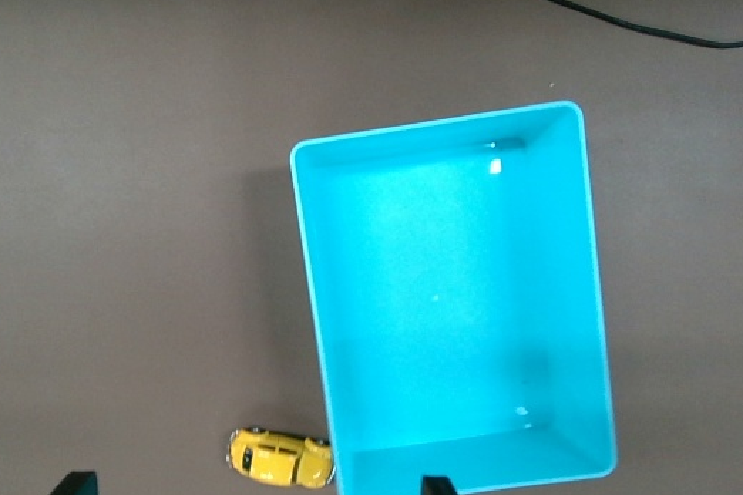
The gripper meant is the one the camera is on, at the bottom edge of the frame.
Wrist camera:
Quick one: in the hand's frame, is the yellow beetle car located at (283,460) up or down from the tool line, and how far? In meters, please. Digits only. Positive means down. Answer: 0.157
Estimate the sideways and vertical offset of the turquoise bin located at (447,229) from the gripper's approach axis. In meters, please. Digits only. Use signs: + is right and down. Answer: (0.162, -0.073)
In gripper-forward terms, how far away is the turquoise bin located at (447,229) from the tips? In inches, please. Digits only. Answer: 15.7
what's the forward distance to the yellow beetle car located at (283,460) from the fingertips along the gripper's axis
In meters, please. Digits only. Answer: 0.372
